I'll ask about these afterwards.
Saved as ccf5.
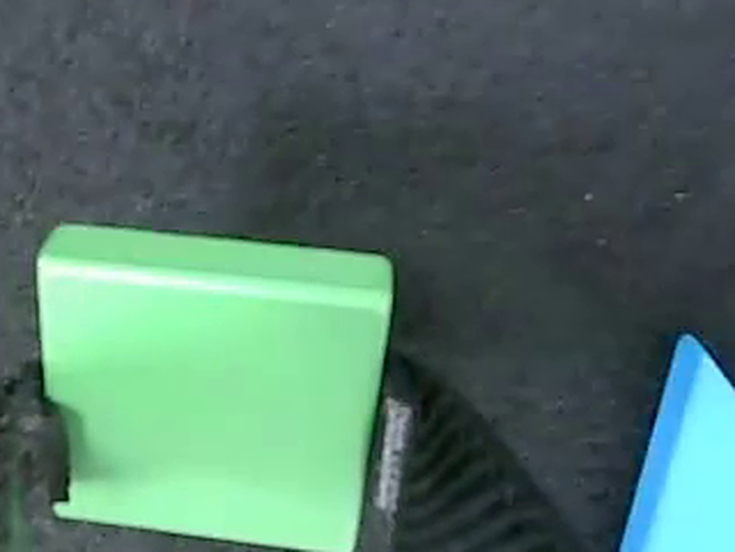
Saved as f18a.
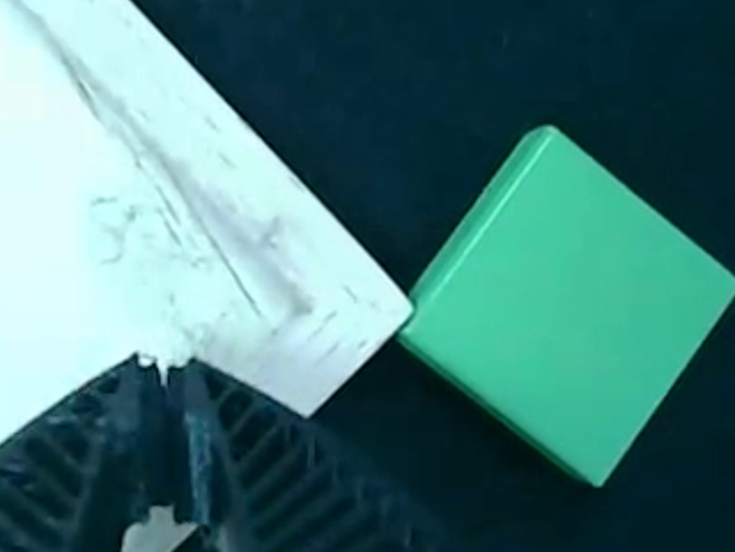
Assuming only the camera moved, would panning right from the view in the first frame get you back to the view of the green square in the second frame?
no
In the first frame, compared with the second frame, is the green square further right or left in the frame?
left
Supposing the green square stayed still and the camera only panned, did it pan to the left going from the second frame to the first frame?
no
